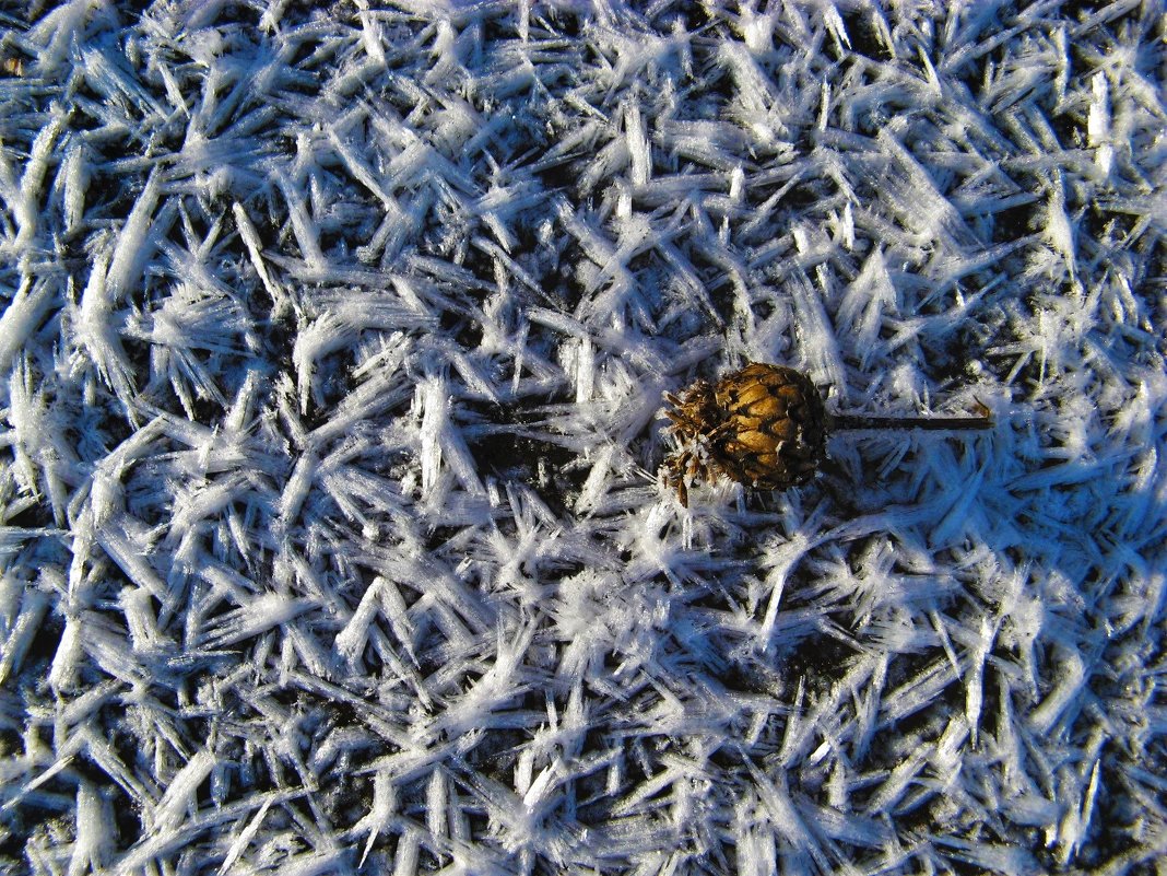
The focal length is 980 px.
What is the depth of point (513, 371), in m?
0.13
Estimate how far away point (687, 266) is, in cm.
12.8
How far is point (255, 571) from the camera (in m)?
0.12
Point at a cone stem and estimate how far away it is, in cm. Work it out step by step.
Pixel: (907, 422)
Edges: (827, 421), (992, 423)
Span in the image = √((992 − 827)² + (423 − 421)²) = 165 px
Real span ≈ 2.0 cm
Depth = focal length × real span ÷ span in the image = 980 × 2.0 ÷ 165 = 11.9 cm
